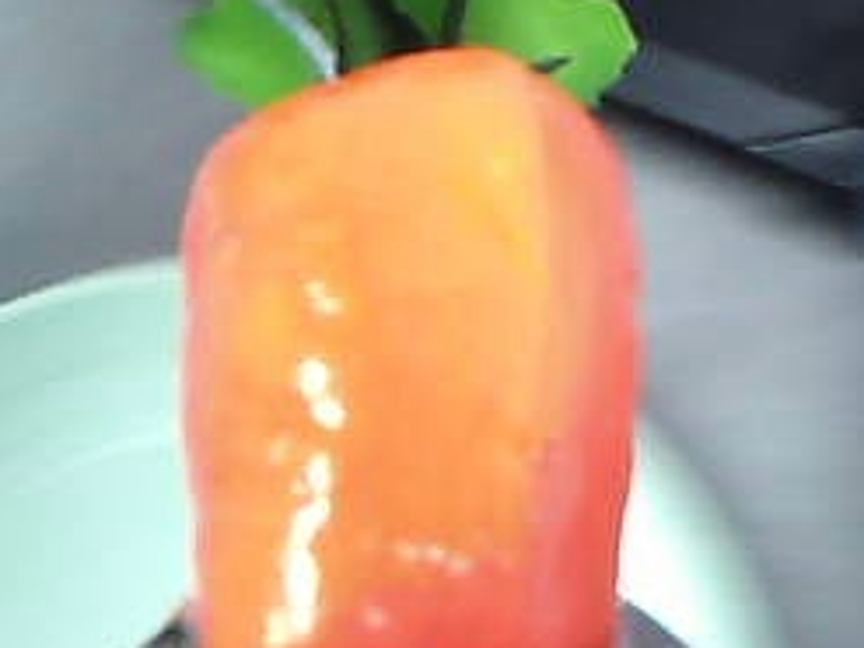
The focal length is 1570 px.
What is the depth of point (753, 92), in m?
0.317
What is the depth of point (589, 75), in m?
0.129
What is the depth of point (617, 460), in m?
0.117
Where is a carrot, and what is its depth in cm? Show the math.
Pixel: (407, 232)
Endpoints: (200, 623), (613, 615)
Apparent size = √((613 − 200)² + (623 − 615)²) = 413 px
True size ≈ 3.0 cm
Distance from the camera = focal length × true size ÷ apparent size = 1570 × 3.0 ÷ 413 = 11.4 cm
